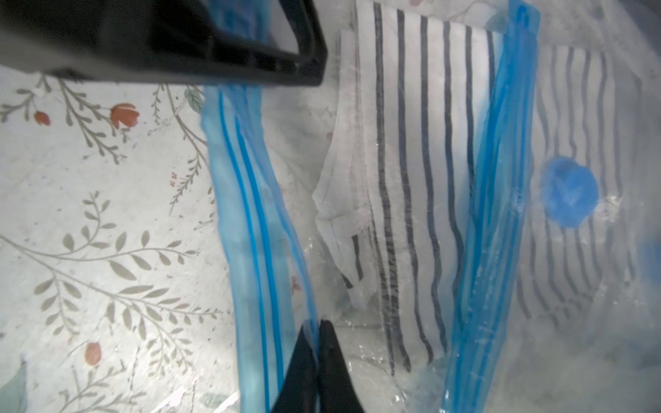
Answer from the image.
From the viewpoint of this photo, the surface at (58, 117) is 10 cm away.
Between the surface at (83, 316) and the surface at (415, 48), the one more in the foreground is the surface at (83, 316).
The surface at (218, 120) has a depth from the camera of 12 cm.
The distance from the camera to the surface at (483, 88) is 14 cm.
